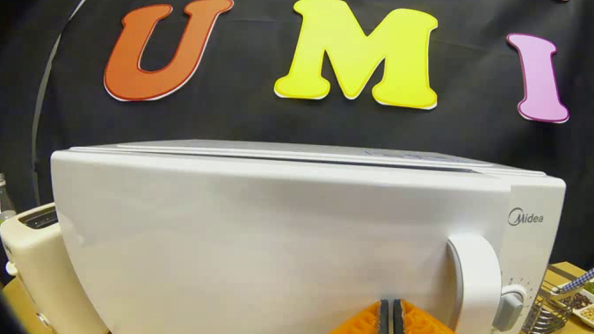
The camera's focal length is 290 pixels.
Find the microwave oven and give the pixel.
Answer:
[297, 257]
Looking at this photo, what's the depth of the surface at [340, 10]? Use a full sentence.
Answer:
Along the camera's viewing axis, the surface at [340, 10] is 52.3 cm out.
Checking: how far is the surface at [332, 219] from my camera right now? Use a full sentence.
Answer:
The surface at [332, 219] appears at a camera distance of 13.1 cm.
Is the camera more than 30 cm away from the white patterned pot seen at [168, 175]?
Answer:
I'd need a view that shows the white patterned pot, and this one doesn't.
